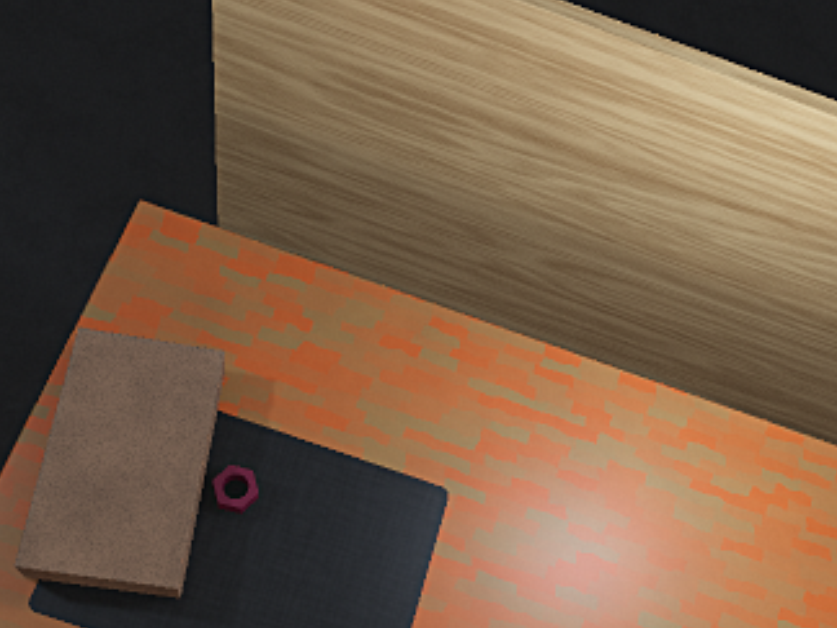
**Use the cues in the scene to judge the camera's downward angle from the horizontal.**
61°

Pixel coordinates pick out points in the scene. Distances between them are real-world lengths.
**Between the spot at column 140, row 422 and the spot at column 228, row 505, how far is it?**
11 centimetres

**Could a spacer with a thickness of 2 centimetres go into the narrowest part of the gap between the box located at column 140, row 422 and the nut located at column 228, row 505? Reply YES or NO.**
NO

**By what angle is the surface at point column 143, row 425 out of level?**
0°

